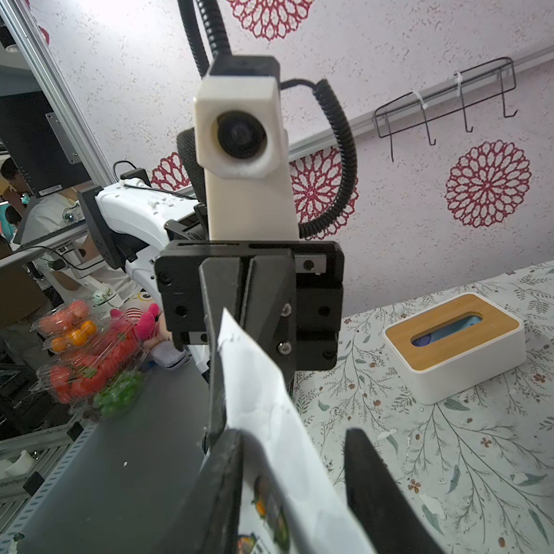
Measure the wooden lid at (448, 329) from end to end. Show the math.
Physical size ≈ 17.0 cm
Endpoints: (399, 352), (497, 308)
Size in the image = sqrt((497 - 399)^2 + (352 - 308)^2) = 107 px
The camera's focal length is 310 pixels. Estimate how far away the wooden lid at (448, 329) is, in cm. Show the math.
Depth = focal length * physical size / size in the image = 310 * 17.0 / 107 = 49.3 cm
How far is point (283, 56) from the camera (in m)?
0.601
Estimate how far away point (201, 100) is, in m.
0.126
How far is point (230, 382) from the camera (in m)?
0.094
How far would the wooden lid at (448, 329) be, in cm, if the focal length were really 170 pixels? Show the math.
Depth = focal length * physical size / size in the image = 170 * 17.0 / 107 = 27.0 cm
